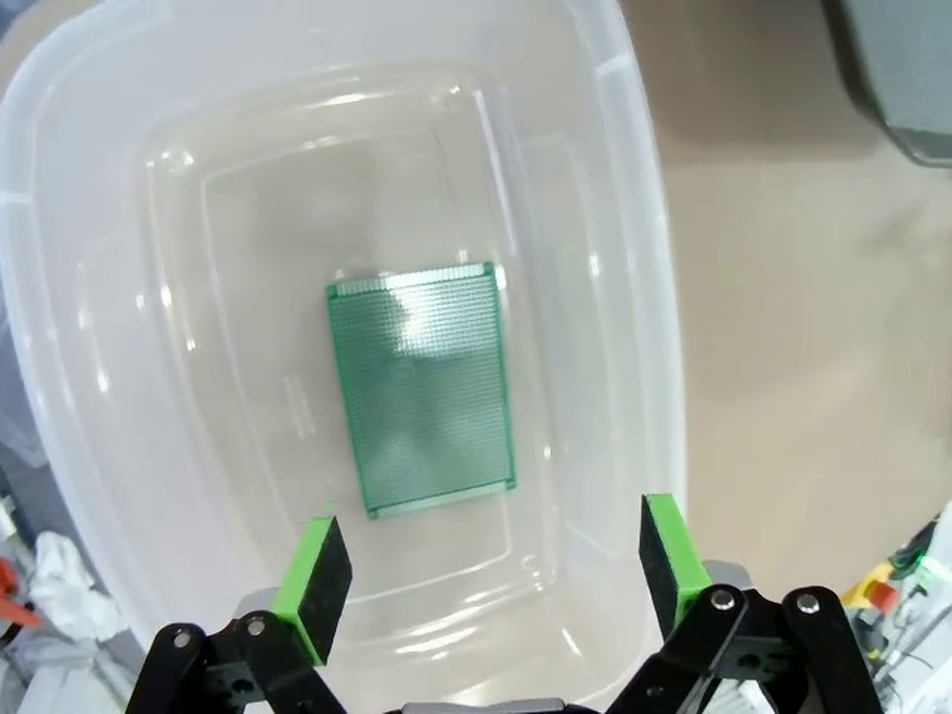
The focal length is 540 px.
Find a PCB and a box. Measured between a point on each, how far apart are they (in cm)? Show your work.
PCB: at (424, 390), depth ≈ 26.6 cm
Box: at (89, 493), depth ≈ 14.7 cm
Difference across the image ≈ 11.0 cm
Depth difference = 26.6 - 14.7 = 11.9 cm
Straight-line distance = sqrt(difference across the image^2 + depth difference^2) = sqrt(11.0^2 + 11.9^2) = 16.2 cm
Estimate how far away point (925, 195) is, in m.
0.34
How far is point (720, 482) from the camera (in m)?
0.33
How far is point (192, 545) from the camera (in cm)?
25.3
